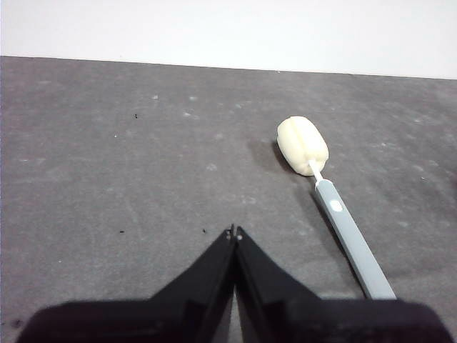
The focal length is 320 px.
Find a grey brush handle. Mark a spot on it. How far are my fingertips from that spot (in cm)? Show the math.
Where the fingertips would meet: at (233, 237), depth ≈ 13.3 cm
Grey brush handle: at (372, 278), depth ≈ 25.7 cm
Ahead = object depth - fingertip depth = 25.7 - 13.3 = 12.4 cm
Right of the fingertips ≈ 10.9 cm
Down from the fingertips ≈ 5.7 cm
Total distance = √(ahead² + right² + down²) = √(12.4² + 10.9² + 5.7²) = 17.5 cm
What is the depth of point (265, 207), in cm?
33.8
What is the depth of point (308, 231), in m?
0.315
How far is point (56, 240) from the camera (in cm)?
27.1
